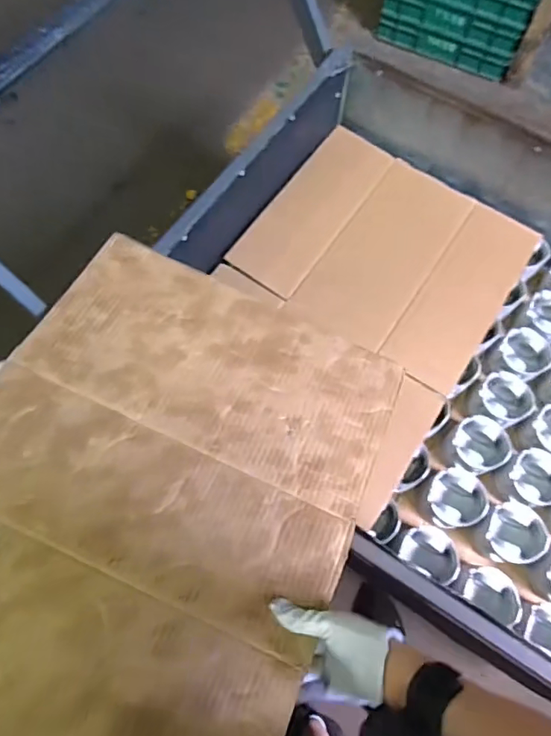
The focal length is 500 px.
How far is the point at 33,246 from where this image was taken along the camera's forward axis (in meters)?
1.870

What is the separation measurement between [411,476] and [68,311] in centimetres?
59.7

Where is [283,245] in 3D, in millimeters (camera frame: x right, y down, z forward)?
(16, -232, 959)

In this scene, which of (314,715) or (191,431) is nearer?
(191,431)

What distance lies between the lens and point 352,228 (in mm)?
990

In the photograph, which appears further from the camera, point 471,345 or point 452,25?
point 452,25

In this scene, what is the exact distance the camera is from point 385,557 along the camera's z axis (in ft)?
2.027

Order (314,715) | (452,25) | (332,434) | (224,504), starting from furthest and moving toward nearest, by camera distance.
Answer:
(452,25), (314,715), (332,434), (224,504)

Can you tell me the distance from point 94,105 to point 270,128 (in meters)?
1.233

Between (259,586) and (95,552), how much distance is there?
0.182m

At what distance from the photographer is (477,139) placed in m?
0.933

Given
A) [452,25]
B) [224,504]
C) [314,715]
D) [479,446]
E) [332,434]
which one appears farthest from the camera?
[452,25]

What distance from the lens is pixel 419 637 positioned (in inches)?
39.31

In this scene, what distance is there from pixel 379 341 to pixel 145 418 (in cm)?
45.9

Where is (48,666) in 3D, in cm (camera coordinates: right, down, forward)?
(-21.8, 28.6, 48.0)

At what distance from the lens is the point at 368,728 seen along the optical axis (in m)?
0.435

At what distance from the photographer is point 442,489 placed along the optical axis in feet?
2.797

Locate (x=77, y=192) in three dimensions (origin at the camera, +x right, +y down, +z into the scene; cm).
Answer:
(-74.7, -65.9, 191.7)

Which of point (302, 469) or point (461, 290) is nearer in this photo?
point (302, 469)

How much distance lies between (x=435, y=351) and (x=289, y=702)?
1.992ft

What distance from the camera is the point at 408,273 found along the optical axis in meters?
0.961

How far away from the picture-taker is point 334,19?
189.4 cm

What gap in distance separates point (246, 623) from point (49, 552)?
0.724 feet
